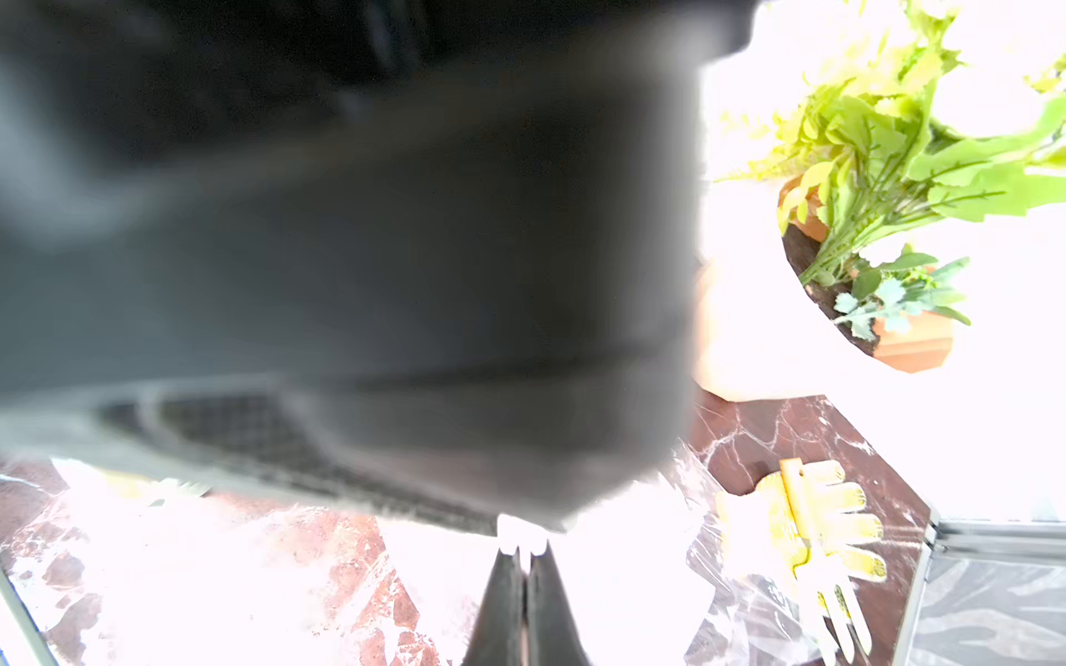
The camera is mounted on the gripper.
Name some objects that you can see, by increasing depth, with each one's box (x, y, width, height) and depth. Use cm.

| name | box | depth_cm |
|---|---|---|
| white planter | [694, 181, 212, 220] | 34.8 |
| yellow work glove | [716, 460, 171, 141] | 40.3 |
| garden hand fork | [780, 458, 92, 208] | 40.7 |

